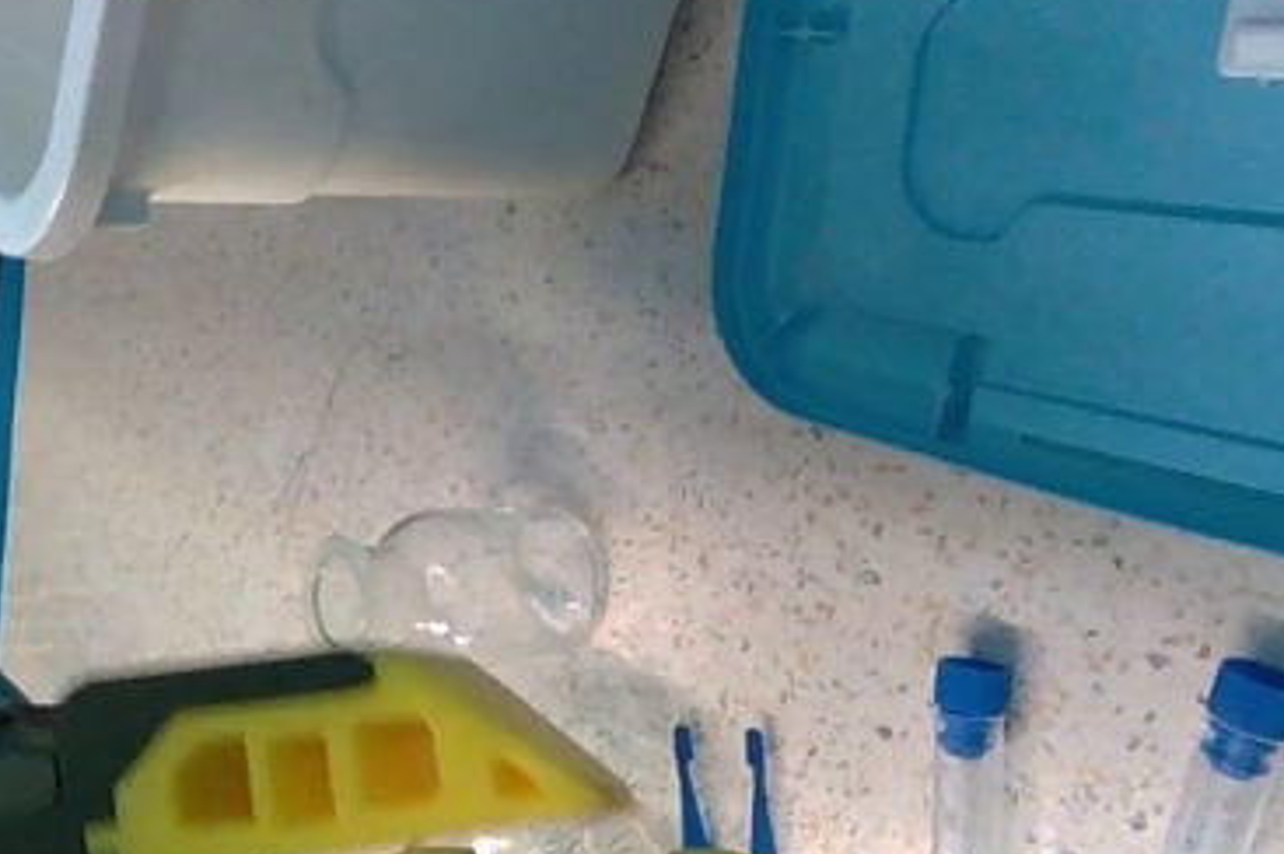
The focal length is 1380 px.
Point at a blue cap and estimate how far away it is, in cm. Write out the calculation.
Pixel: (1250, 694)
Endpoints: (1231, 775), (1268, 662)
Span in the image = sqrt((1268 - 1231)^2 + (775 - 662)^2) = 119 px
Actual span ≈ 2.2 cm
Distance from the camera = focal length * actual span / span in the image = 1380 * 2.2 / 119 = 25.5 cm
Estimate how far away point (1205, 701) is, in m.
0.270
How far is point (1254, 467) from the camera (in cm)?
25.8
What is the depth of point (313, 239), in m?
0.514
